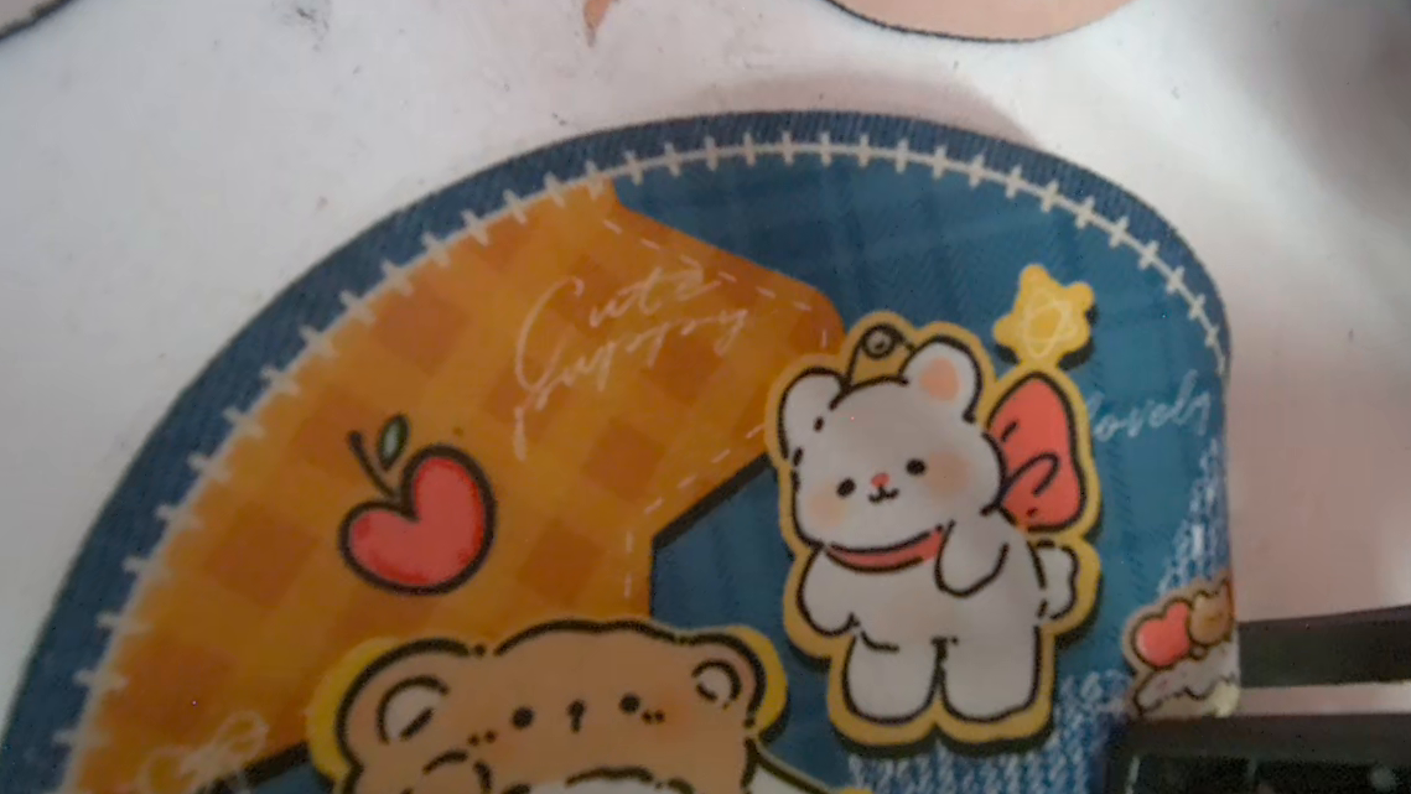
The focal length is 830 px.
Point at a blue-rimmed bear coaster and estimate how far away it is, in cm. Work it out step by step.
Position in the image: (670, 534)
Opposite edges: (46, 628), (1233, 628)
Size in the image = 1233 - 46 = 1187 px
Real size ~ 15.7 cm
Depth = focal length * real size / size in the image = 830 * 15.7 / 1187 = 11.0 cm
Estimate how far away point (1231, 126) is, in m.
0.177
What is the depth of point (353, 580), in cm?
9.7
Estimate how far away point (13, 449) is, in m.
0.084
